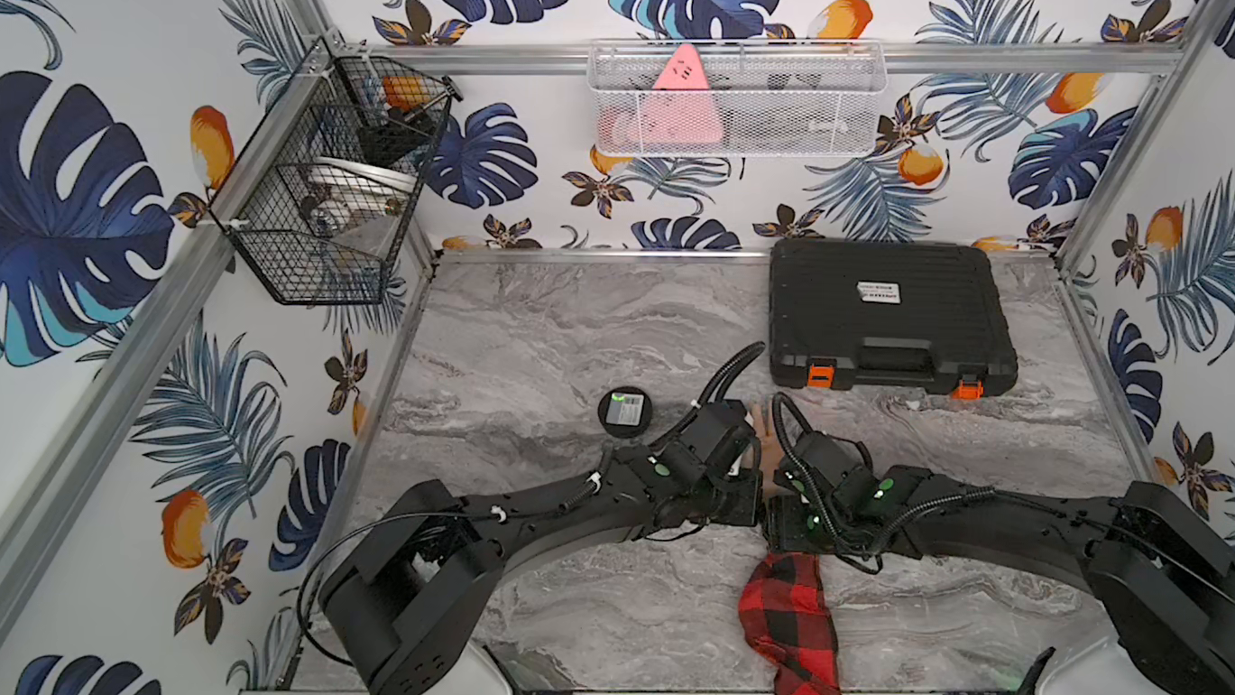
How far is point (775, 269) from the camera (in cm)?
115.7
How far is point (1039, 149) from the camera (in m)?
1.101
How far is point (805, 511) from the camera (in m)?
0.793
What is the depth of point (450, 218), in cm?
122.6
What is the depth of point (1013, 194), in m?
1.182
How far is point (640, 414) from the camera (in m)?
1.008
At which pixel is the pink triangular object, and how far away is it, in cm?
(680, 111), 88.9 cm
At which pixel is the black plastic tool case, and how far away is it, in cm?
(912, 316), 106.5 cm
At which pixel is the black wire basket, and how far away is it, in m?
(316, 208), 0.852 m
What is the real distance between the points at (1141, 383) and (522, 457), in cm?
96.9
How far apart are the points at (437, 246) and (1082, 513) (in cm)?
115.0
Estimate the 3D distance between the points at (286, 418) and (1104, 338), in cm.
127.1
